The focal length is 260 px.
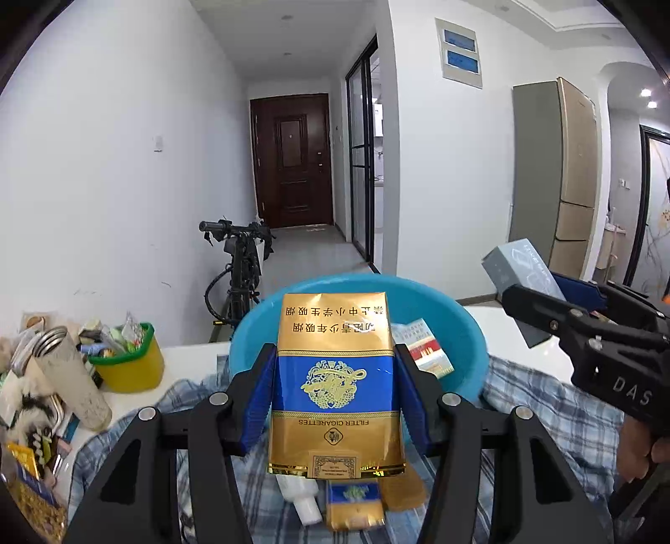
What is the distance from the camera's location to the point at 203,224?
2.399 feet

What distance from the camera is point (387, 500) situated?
0.18 metres

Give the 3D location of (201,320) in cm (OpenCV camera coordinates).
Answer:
(-81.1, 22.9, 140.7)

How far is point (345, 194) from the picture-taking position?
126.33 inches

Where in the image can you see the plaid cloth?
[557,414]

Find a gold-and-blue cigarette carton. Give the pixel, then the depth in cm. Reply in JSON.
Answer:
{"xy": [335, 377], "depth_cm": 10.0}

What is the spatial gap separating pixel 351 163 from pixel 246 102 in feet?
5.99

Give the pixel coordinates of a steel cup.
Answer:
(72, 377)

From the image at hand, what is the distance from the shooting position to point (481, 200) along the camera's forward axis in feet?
4.83

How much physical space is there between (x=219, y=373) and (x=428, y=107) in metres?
1.60

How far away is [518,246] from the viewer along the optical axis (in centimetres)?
13.4

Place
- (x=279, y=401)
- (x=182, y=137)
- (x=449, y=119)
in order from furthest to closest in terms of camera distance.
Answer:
1. (x=449, y=119)
2. (x=182, y=137)
3. (x=279, y=401)

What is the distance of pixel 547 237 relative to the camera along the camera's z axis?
121.3cm

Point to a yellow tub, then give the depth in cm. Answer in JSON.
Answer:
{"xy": [130, 363], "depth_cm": 29.5}

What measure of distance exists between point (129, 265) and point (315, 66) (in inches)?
130.70

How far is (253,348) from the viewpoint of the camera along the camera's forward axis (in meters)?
0.34

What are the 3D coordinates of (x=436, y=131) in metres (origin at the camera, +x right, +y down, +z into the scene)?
(0.598, -0.895, 1.249)

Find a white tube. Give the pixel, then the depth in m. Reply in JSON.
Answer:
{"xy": [302, 498], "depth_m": 0.188}

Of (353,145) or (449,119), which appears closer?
(449,119)

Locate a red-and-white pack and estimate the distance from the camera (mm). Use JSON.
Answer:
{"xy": [423, 347], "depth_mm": 324}

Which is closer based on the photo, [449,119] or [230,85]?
[449,119]

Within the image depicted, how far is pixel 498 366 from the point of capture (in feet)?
1.11

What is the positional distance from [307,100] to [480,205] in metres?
3.12
